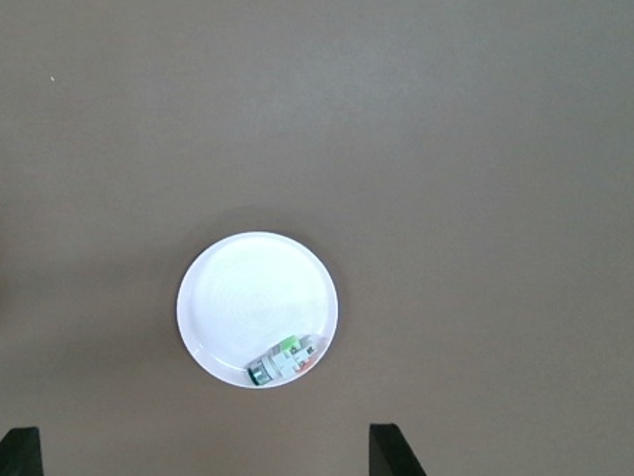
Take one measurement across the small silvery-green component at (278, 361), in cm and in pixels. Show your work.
True size ≈ 9.0 cm
Edges: (250, 376), (319, 341)
Size in pixels = √((319 - 250)² + (376 - 341)²) = 77 px
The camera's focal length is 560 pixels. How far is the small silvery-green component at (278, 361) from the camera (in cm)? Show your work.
Distance from the camera = focal length · true size / size in pixels = 560 · 9.0 / 77 = 65.5 cm
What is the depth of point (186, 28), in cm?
61.1
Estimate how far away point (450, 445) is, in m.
0.674
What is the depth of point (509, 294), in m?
0.647
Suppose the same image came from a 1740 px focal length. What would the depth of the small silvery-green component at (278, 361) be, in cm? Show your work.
Distance from the camera = focal length · true size / size in pixels = 1740 · 9.0 / 77 = 203.4 cm
